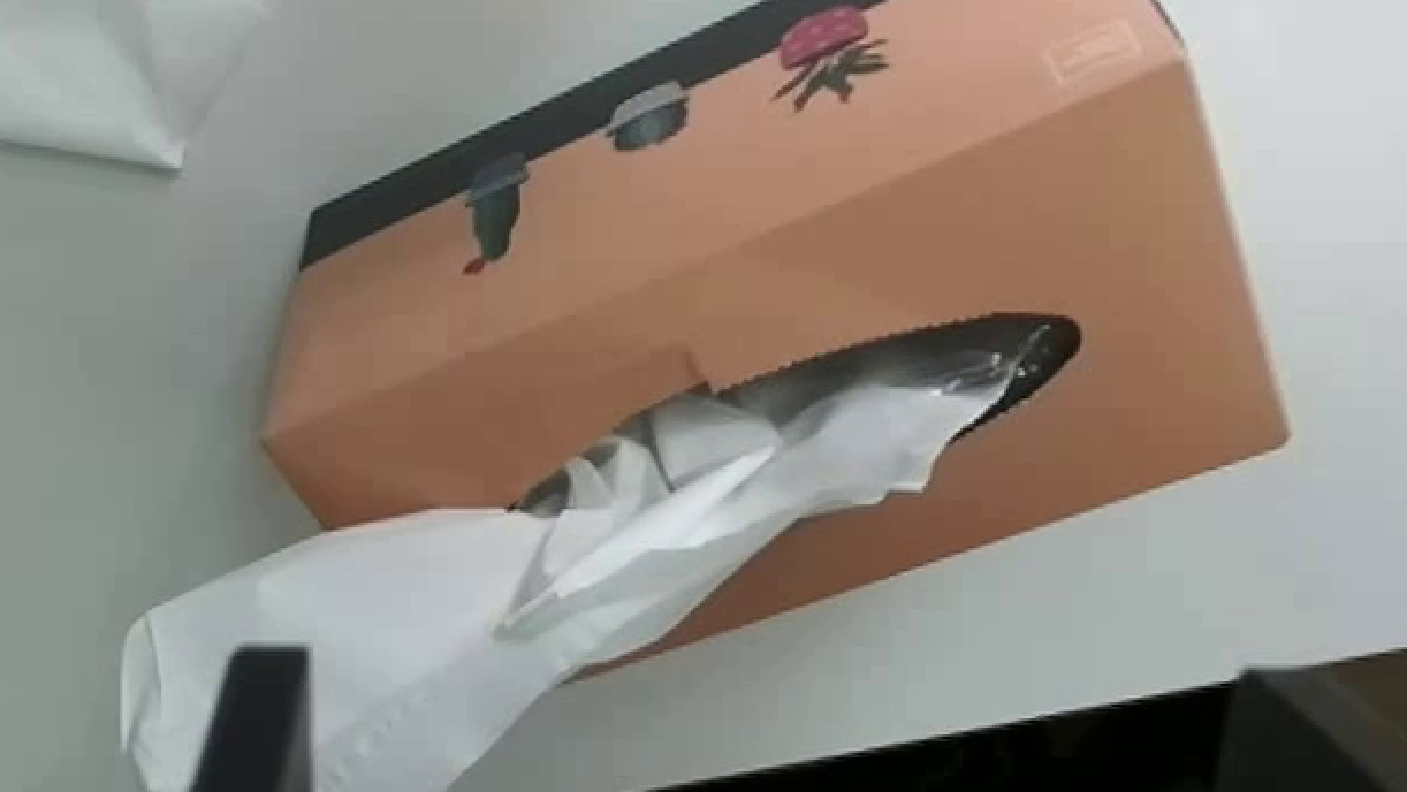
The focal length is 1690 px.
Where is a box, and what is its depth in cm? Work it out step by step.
Position in the image: (901, 157)
Opposite edges: (271, 454), (1207, 145)
Size in pixels = √((1207 - 271)² + (454 - 145)²) = 986 px
True size ≈ 23.0 cm
Depth = focal length · true size / size in pixels = 1690 · 23.0 / 986 = 39.4 cm
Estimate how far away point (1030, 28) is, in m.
0.391
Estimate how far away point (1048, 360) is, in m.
0.401
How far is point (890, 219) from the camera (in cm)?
38.1
